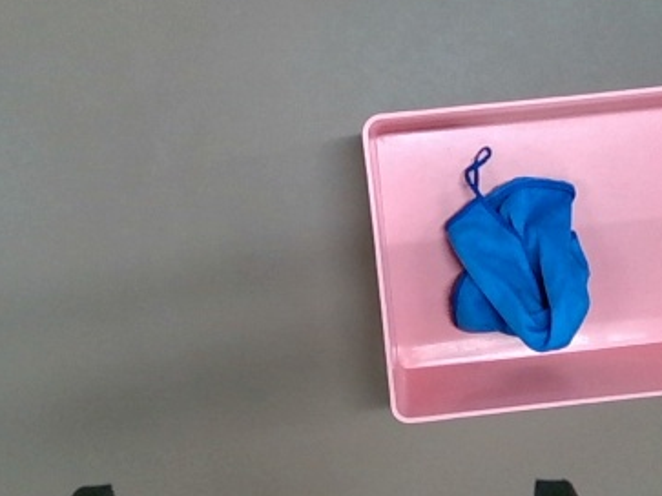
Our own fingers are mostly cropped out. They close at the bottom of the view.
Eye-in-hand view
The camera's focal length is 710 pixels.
How far is the cloth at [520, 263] beyond where the jaws currently end, along the gripper axis? A rough figure will do.
Answer:
Around 427 mm.
Give the lateral move that would center the gripper on the cloth. A rough figure will do.
Answer:
Right by 138 mm.
